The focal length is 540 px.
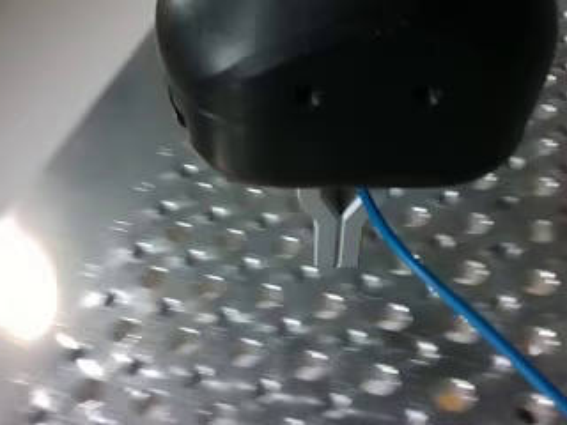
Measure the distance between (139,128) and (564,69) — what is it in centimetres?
18.0

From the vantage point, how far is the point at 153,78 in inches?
10.20

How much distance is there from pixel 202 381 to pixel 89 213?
0.285 ft

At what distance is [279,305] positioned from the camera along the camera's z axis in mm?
168

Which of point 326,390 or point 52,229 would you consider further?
point 52,229

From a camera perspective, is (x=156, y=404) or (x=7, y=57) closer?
(x=156, y=404)

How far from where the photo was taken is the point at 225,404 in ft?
0.490

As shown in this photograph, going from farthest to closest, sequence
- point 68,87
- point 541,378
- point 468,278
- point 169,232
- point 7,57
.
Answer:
point 7,57 > point 68,87 > point 169,232 > point 468,278 > point 541,378

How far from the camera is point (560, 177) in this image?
185mm

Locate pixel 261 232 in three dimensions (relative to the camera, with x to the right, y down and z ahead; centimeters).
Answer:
(-0.8, 0.7, 18.9)

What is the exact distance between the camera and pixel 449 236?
0.176 meters

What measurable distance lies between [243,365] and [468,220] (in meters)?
0.088

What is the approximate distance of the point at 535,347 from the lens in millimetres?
147

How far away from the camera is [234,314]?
16.8cm

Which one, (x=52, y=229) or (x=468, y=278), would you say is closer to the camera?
(x=468, y=278)

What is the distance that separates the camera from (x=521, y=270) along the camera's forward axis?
0.538 ft

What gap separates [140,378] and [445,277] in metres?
0.097

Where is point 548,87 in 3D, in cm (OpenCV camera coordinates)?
(10.6, -5.0, 21.6)

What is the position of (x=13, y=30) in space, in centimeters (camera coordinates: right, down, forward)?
(-15.2, -10.2, 31.2)

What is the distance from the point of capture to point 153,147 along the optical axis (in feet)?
0.743

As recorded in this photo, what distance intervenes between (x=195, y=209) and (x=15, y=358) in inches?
2.98

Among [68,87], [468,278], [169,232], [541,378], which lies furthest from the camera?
[68,87]
